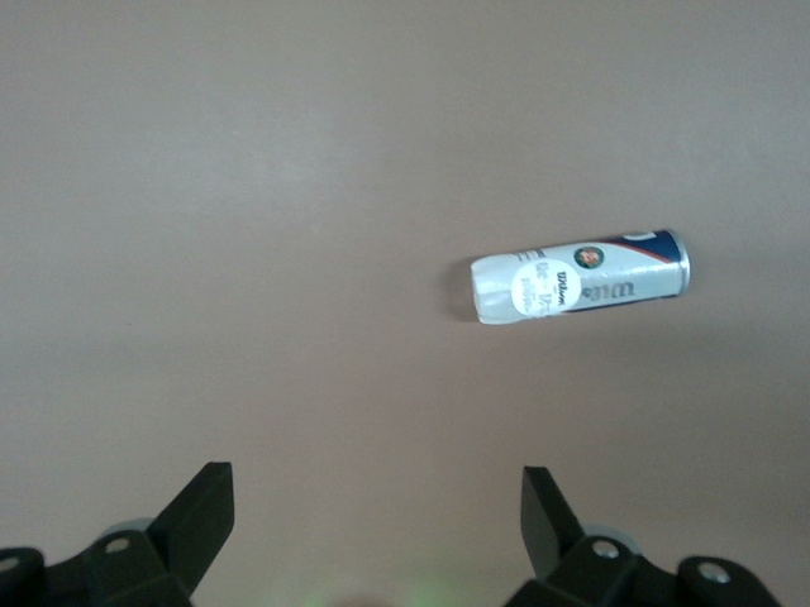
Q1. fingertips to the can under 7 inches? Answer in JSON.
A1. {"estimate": false}

